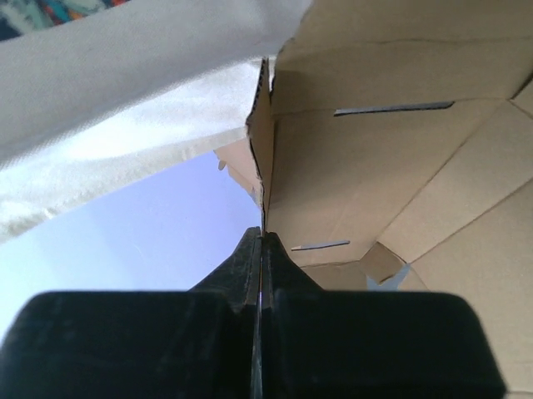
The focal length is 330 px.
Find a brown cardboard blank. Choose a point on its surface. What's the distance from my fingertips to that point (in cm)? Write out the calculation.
Where the fingertips would meet: pixel (261, 238), depth ≈ 14.9 cm
Brown cardboard blank: pixel (493, 164), depth ≈ 13.2 cm
Forward = object depth − fingertip depth = 13.2 − 14.9 = -1.7 cm
Right of the fingertips ≈ 9.5 cm
Down from the fingertips ≈ -3.2 cm
Total distance = √(forward² + right² + down²) = √((-1.7)² + 9.5² + (-3.2)²) = 10.2 cm
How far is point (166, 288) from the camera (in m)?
0.774
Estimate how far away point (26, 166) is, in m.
0.181
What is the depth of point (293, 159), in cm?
13.4
